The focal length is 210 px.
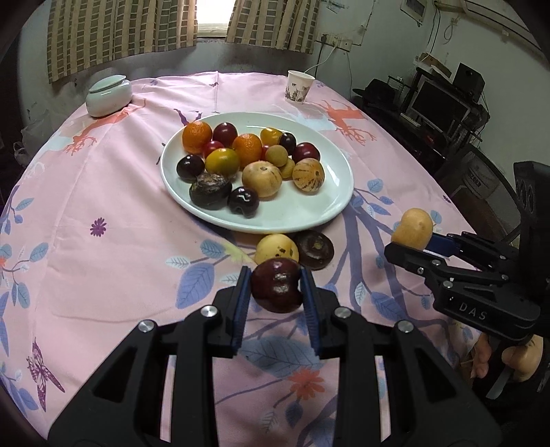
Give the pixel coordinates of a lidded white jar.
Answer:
(108, 95)

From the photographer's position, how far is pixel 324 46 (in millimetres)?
944

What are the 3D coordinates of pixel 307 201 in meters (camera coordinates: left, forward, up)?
(-0.040, 0.262, 0.022)

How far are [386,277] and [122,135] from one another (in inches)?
19.15

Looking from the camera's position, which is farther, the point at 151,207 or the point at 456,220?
the point at 456,220

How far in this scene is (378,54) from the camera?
1.002 metres

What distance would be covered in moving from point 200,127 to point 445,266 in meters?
0.307

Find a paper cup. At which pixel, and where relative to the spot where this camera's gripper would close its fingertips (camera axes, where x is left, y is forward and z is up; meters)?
(300,87), offset (-0.065, 0.328, 0.367)

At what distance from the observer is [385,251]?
0.158 meters

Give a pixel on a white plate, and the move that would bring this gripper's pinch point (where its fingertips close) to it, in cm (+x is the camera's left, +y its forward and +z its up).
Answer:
(303, 216), offset (-3.3, 11.3, 3.7)

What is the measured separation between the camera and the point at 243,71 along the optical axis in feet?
3.242

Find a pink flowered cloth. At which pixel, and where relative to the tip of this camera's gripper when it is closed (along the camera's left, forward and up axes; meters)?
(102, 192), offset (0.234, 0.085, 0.070)

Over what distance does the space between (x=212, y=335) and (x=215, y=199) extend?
16.0cm

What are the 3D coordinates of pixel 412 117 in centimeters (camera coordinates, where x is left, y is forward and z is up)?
(-105.1, 122.1, 77.3)

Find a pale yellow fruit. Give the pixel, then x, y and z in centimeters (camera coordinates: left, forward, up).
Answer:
(276,248), at (-0.2, 17.8, -2.5)

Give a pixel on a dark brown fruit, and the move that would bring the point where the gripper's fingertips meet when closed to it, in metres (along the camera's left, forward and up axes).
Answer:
[316,249], offset (-0.041, 0.072, 0.005)

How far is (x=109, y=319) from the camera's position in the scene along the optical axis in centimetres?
13.0

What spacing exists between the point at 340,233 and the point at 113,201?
0.953 ft

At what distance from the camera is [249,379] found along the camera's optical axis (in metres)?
0.129

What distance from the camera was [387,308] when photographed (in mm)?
188

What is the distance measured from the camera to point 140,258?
177mm

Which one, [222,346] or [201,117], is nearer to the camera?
[222,346]

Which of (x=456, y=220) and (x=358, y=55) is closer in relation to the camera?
(x=456, y=220)
